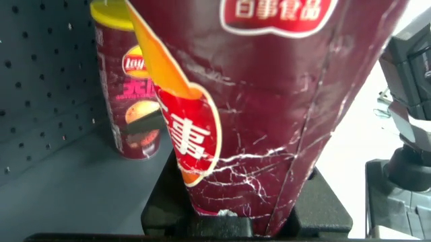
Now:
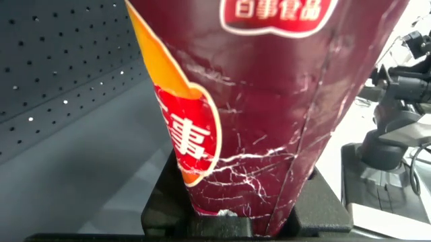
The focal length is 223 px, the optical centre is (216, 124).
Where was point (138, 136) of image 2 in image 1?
[160, 146]
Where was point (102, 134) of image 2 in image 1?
hidden
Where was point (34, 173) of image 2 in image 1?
[60, 181]
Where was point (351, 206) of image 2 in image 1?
[377, 228]
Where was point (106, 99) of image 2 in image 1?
hidden
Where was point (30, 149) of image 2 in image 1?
[56, 156]
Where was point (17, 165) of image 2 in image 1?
[44, 172]
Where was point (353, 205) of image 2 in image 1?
[379, 227]
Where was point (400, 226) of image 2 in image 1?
out of view
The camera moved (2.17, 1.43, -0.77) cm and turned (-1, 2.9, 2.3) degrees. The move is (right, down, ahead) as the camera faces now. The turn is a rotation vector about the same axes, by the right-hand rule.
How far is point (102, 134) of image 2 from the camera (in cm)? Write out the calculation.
Same point in image 1: hidden, so can't triangulate
Depth by eye ~ 35.8 cm
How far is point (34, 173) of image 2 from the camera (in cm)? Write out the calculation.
Same point in image 1: (60, 181)
Lens distortion: small
Corrected for the turn = (60, 181) rotated by (1, -2.9, -2.3) degrees = (46, 186)
Parallax in y = 186 - 173 = 13 px
Pixels from centre = 186 - 124 = 62 px
Depth = (focal length * move down - pixels from centre * move ahead) / parallax = (223 * 1.43 - 62 * (-0.77)) / 13 = (318.89 - (-47.74)) / 13 = 366.63 / 13 = 28.2 cm
